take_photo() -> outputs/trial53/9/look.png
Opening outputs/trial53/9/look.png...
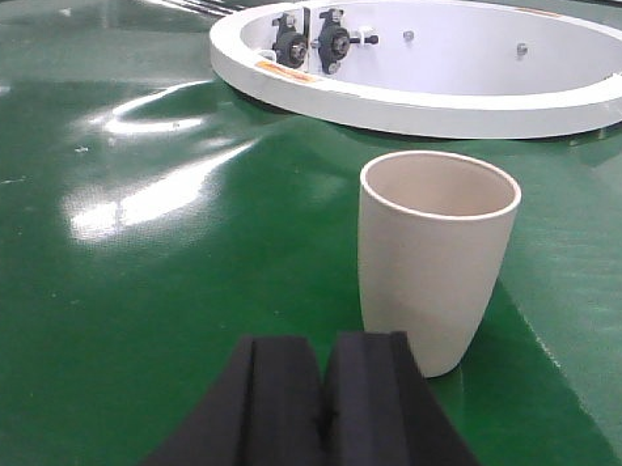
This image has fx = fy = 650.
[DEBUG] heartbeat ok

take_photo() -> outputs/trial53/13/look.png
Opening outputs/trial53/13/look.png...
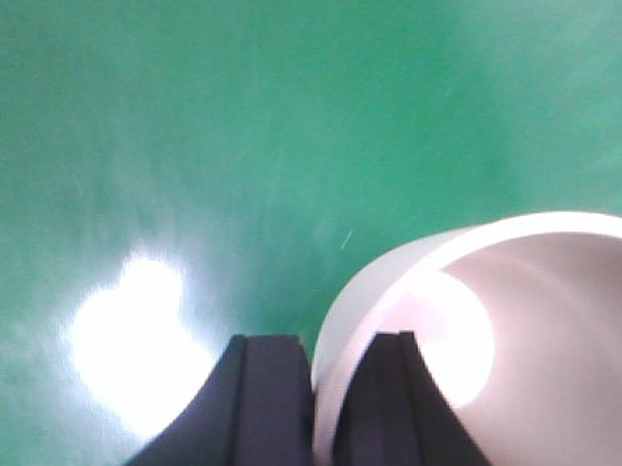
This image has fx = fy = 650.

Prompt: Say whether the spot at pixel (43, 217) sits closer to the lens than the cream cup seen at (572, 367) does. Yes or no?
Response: No

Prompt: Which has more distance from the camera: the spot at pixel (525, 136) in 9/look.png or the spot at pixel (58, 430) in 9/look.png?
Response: Of the spot at pixel (58, 430) in 9/look.png and the spot at pixel (525, 136) in 9/look.png, the one farther from the camera is the spot at pixel (525, 136) in 9/look.png.

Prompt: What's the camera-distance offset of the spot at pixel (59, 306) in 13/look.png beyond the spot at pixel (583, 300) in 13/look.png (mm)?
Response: Along the optical axis, the spot at pixel (59, 306) in 13/look.png lies beyond the spot at pixel (583, 300) in 13/look.png by 124 mm.

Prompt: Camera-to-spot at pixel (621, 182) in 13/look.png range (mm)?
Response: In camera coordinates, the spot at pixel (621, 182) in 13/look.png has a depth of 285 mm.

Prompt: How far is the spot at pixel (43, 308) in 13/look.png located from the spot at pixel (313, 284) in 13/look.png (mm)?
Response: distance from the spot at pixel (43, 308) in 13/look.png to the spot at pixel (313, 284) in 13/look.png is roughly 109 mm

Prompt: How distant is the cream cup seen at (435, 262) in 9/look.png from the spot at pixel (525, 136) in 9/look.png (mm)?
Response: The Euclidean distance from the spot at pixel (525, 136) in 9/look.png to the cream cup seen at (435, 262) in 9/look.png measures 396 mm.

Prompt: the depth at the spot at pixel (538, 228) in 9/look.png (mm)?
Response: Along the camera's viewing axis, the spot at pixel (538, 228) in 9/look.png is 488 mm out.

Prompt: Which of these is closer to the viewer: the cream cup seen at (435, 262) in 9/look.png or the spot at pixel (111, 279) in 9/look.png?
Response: Checking the cream cup seen at (435, 262) in 9/look.png against the spot at pixel (111, 279) in 9/look.png, the one with less depth is the cream cup seen at (435, 262) in 9/look.png.

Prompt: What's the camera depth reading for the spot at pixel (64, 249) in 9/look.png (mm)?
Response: The spot at pixel (64, 249) in 9/look.png sits 431 mm from the camera.

